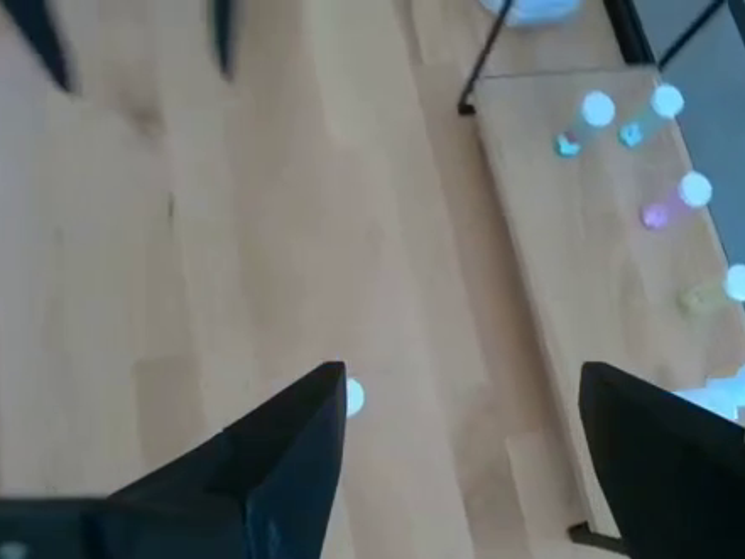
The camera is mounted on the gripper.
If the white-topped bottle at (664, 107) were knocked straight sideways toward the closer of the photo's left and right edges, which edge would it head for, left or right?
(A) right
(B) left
(A)
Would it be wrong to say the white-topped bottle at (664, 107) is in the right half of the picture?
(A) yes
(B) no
(B)
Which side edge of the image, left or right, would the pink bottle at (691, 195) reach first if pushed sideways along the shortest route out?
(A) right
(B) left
(A)
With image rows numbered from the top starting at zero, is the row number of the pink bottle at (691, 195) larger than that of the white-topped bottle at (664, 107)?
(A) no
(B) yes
(B)
